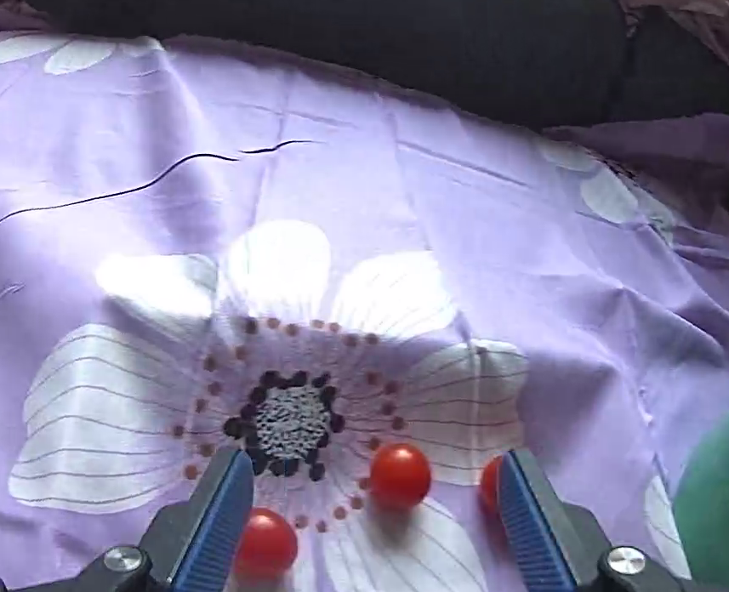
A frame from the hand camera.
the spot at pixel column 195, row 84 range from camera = 15.4 inches
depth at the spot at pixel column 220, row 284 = 9.2 inches
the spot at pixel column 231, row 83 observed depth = 16.0 inches
